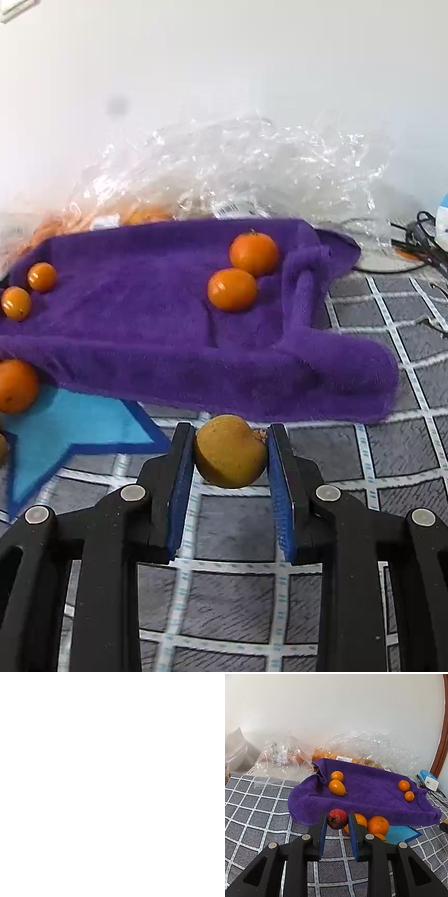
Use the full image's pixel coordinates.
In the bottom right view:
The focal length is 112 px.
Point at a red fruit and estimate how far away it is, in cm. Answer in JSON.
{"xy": [337, 819], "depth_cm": 11.1}
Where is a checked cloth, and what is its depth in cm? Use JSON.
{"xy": [248, 817], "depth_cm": 15.0}
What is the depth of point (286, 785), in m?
0.243
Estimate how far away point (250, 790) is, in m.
0.199
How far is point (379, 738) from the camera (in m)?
0.356
